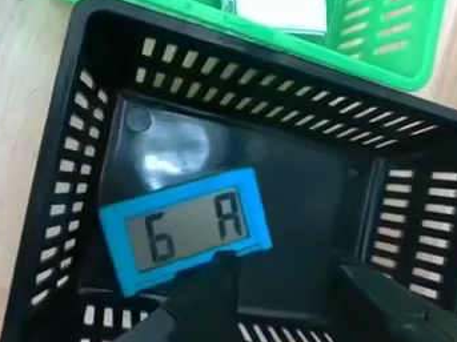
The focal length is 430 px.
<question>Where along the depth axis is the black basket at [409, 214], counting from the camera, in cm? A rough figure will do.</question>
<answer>19 centimeters</answer>
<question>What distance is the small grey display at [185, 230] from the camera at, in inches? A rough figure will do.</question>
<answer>7 inches</answer>
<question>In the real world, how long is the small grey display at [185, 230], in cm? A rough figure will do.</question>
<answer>4 centimeters</answer>
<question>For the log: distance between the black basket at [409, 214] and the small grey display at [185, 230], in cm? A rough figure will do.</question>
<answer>10 centimeters</answer>
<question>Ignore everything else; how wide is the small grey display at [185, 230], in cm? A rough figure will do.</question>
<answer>2 centimeters</answer>
